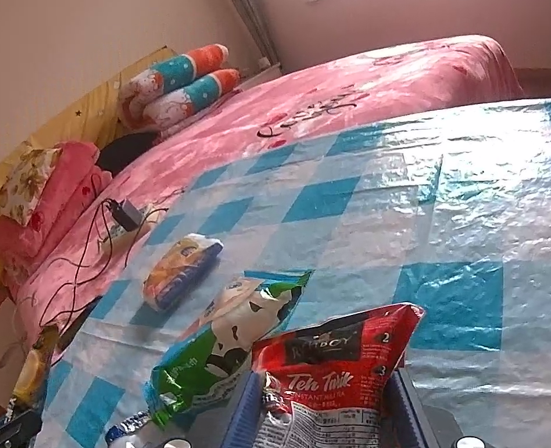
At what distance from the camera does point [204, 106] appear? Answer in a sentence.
The distance between the lens and point [204, 106] is 6.8 feet.

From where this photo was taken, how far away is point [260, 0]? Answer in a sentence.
Point [260, 0] sits 8.6 feet from the camera.

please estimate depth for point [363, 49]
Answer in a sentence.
The distance from the camera to point [363, 49] is 7.9 feet.

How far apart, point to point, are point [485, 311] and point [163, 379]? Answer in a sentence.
The distance of point [485, 311] from point [163, 379] is about 0.5 feet.

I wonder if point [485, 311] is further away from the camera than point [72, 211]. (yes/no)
no

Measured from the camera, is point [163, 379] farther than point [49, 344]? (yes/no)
no

